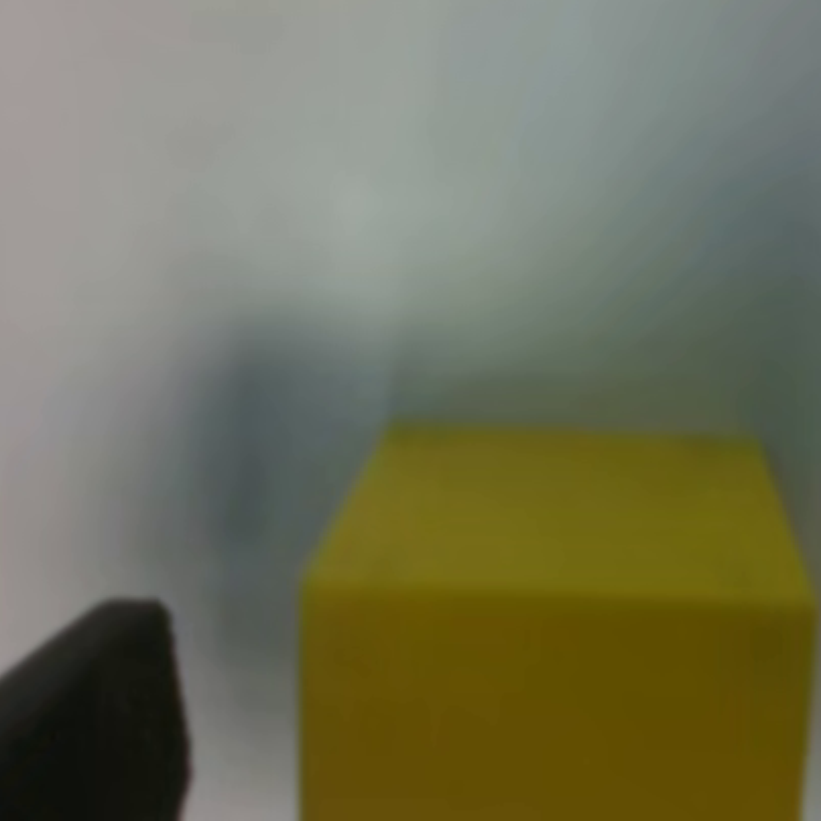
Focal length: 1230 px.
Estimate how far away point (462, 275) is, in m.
0.13
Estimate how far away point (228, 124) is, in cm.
12.5
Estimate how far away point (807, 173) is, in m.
0.12
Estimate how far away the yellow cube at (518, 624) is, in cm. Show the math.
Actual size ≈ 3.7 cm
Opposite edges: (301, 624), (815, 624)
Apparent size = 815 - 301 = 514 px
Depth = focal length · actual size / apparent size = 1230 · 3.7 / 514 = 8.9 cm
